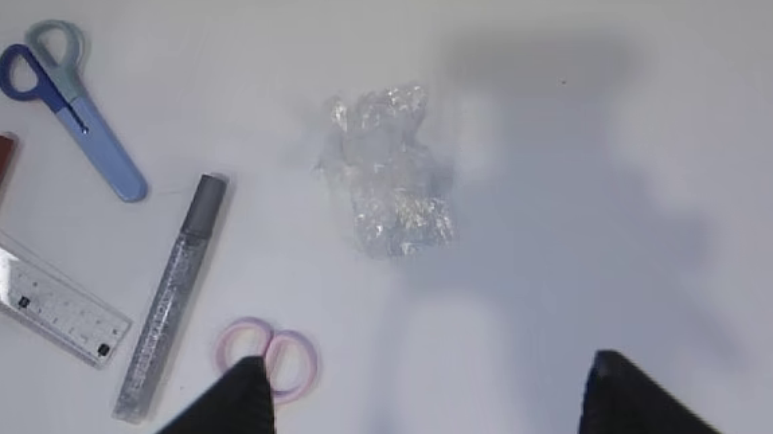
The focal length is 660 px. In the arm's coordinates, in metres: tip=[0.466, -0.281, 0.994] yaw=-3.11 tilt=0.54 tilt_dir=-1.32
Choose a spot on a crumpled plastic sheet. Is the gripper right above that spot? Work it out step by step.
Crumpled plastic sheet: at (385, 172)
Going straight down, the gripper lands at: (470, 326)
Gap right in the image ≈ -0.044 m
Gap up in the image ≈ 0.079 m
Image right, in the arm's axes = (cos(yaw), sin(yaw)) = (cos(-3.11), sin(-3.11)) = (-1.000, -0.032)
Image up, in the arm's axes = (-sin(yaw), cos(yaw)) = (0.032, -1.000)
Move = gap right × image right + gap up × image up = -0.044 × (-1.000, -0.032) + 0.079 × (0.032, -1.000) = (0.047, -0.078) m
Target = tip + move = (0.466, -0.281) + (0.047, -0.078) = (0.513, -0.359) m
Distance to move = √(0.047² + (-0.078)²) = 0.091 m
Lined up (within 0.02 m)? 0.091 ≥ 0.02, so no
